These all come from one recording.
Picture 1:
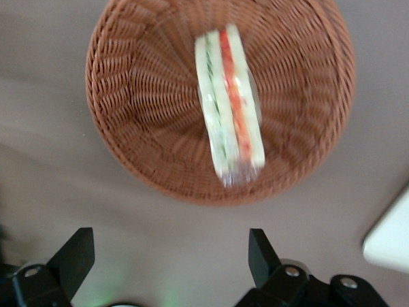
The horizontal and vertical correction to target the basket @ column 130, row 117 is 7.2cm to the left and 6.0cm up.
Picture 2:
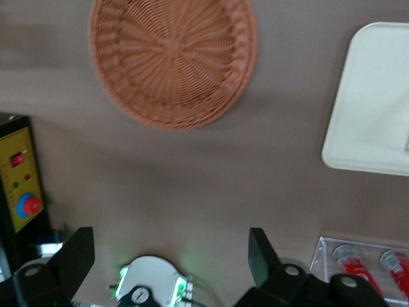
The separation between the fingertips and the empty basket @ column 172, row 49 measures 40.4cm.
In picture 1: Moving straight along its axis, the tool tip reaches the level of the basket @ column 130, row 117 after 20.7cm.
